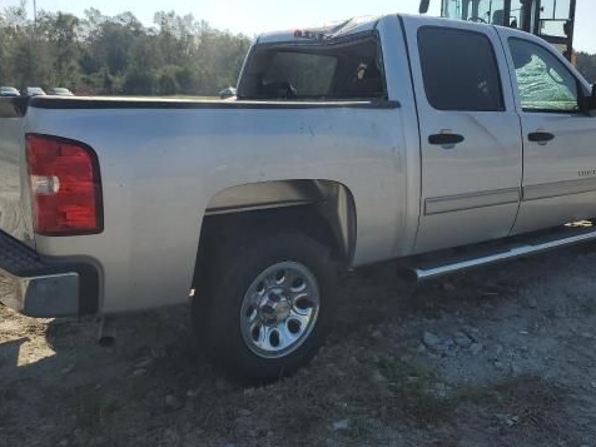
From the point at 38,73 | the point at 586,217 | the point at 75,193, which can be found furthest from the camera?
the point at 38,73

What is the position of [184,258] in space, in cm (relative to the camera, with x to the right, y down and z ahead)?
(-55, 17, 302)

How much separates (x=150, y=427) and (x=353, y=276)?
2.56m

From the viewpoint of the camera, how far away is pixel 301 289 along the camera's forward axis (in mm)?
3482

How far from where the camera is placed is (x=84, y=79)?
59.4 m

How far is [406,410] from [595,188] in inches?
121

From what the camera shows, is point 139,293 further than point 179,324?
No

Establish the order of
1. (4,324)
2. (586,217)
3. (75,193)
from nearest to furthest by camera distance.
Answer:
(75,193) → (4,324) → (586,217)

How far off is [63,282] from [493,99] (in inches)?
125

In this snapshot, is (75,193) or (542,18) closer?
(75,193)

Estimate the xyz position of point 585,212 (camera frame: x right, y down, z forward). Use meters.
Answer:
(2.49, -0.10, 5.27)

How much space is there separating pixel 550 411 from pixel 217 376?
1.81 metres

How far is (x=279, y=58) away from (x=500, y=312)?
2744 millimetres

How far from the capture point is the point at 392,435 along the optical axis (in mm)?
2976

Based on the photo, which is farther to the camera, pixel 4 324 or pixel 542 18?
pixel 542 18

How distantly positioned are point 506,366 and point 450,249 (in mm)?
1200

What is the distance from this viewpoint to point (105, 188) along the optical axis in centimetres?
271

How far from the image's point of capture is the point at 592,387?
343 centimetres

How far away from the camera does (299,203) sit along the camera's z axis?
3.58 m

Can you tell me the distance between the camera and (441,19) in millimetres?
4206

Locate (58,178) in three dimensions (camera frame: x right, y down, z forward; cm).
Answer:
(-102, -19, 267)

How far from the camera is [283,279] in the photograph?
3.41 meters

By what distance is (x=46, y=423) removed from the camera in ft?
10.2
